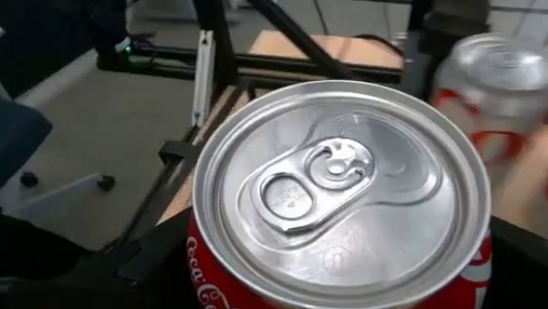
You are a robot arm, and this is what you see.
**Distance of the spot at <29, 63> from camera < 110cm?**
no

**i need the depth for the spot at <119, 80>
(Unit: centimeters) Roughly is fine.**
Depth: 212cm.

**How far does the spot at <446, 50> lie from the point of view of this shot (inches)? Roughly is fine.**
About 18in from the camera.

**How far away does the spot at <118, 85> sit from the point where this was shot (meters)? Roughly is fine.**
It's roughly 2.09m from the lens.

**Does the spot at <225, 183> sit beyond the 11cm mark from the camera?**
no

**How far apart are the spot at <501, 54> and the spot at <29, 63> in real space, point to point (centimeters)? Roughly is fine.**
Around 245cm.

